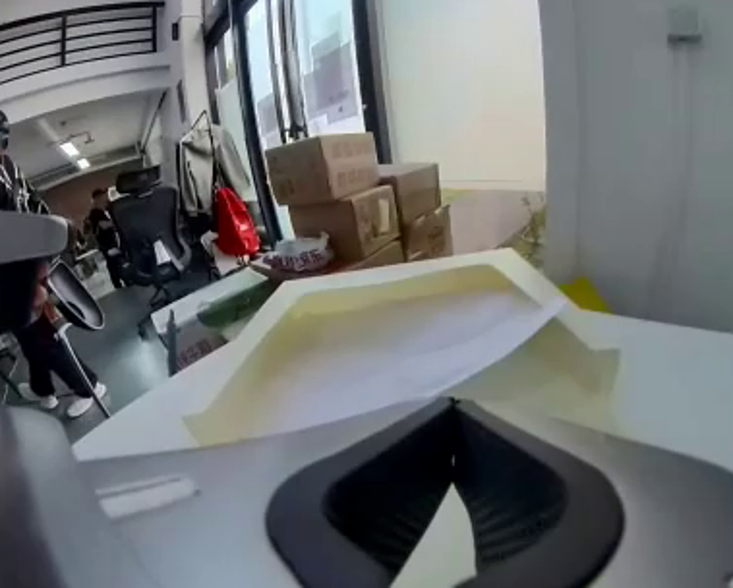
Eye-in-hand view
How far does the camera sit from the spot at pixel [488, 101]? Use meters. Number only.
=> 0.952
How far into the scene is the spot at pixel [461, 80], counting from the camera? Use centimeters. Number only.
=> 99.3
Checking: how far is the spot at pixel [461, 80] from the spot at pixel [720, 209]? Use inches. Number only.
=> 42.4
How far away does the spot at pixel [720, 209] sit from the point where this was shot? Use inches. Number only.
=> 13.6
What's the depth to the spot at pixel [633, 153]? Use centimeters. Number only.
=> 46.4
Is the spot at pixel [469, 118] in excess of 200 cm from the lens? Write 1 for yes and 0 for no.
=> 0
